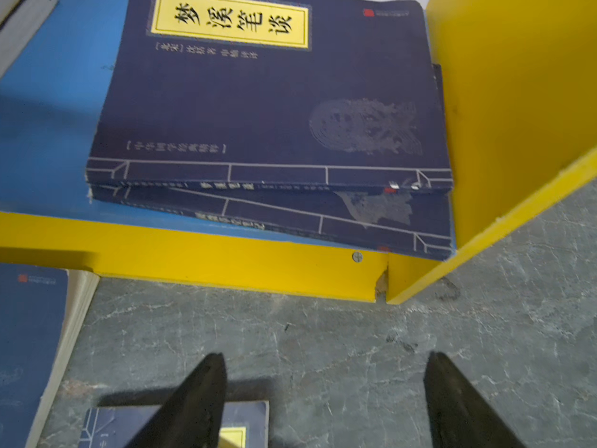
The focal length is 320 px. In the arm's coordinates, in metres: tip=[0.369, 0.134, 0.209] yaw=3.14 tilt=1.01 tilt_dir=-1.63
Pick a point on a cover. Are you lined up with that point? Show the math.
Cover: at (400, 222)
Going straight down, the gripper lands at: (301, 389)
Gap right in the picture ≈ 0.043 m
Gap up in the picture ≈ 0.068 m
Picture right, in the arm's axes = (cos(yaw), sin(yaw)) = (cos(3.14), sin(3.14)) = (-1.000, 0.002)
Picture up, in the arm's axes = (-sin(yaw), cos(yaw)) = (-0.002, -1.000)
Move = gap right × picture right + gap up × picture up = 0.043 × (-1.000, 0.002) + 0.068 × (-0.002, -1.000) = (-0.043, -0.068) m
Goal = tip + move = (0.369, 0.134) + (-0.043, -0.068) = (0.326, 0.066) m
Length of the move = √((-0.043)² + (-0.068)²) = 0.080 m
Lined up (within 0.02 m)? 0.080 ≥ 0.02, so no
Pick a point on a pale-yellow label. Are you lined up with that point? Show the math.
Pale-yellow label: at (192, 14)
Going straight down, the gripper lands at: (301, 389)
Gap right in the picture ≈ -0.080 m
Gap up in the picture ≈ 0.176 m
Picture right, in the arm's axes = (cos(yaw), sin(yaw)) = (cos(3.14), sin(3.14)) = (-1.000, 0.002)
Picture up, in the arm's axes = (-sin(yaw), cos(yaw)) = (-0.002, -1.000)
Move = gap right × picture right + gap up × picture up = -0.080 × (-1.000, 0.002) + 0.176 × (-0.002, -1.000) = (0.080, -0.176) m
Goal = tip + move = (0.369, 0.134) + (0.080, -0.176) = (0.449, -0.042) m
Length of the move = √(0.080² + (-0.176)²) = 0.193 m
Lined up (within 0.02 m)? 0.193 ≥ 0.02, so no
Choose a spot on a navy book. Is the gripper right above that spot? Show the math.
Navy book: at (274, 86)
Going straight down, the gripper lands at: (301, 389)
Gap right in the picture ≈ -0.028 m
Gap up in the picture ≈ 0.134 m
Picture right, in the arm's axes = (cos(yaw), sin(yaw)) = (cos(3.14), sin(3.14)) = (-1.000, 0.002)
Picture up, in the arm's axes = (-sin(yaw), cos(yaw)) = (-0.002, -1.000)
Move = gap right × picture right + gap up × picture up = -0.028 × (-1.000, 0.002) + 0.134 × (-0.002, -1.000) = (0.028, -0.134) m
Goal = tip + move = (0.369, 0.134) + (0.028, -0.134) = (0.397, 0.000) m
Length of the move = √(0.028² + (-0.134)²) = 0.137 m
Lined up (within 0.02 m)? 0.137 ≥ 0.02, so no
